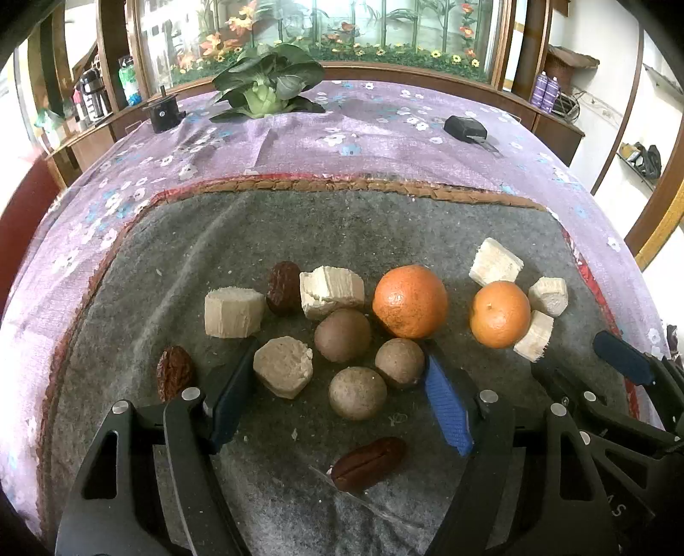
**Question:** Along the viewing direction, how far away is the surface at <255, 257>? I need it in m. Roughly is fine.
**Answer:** 0.15

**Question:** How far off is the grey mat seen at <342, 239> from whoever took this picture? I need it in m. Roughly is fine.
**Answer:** 0.16

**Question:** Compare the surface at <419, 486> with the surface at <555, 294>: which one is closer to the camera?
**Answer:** surface at <419, 486>

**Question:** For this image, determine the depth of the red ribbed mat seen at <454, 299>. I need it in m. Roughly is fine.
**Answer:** No red ribbed mat in view

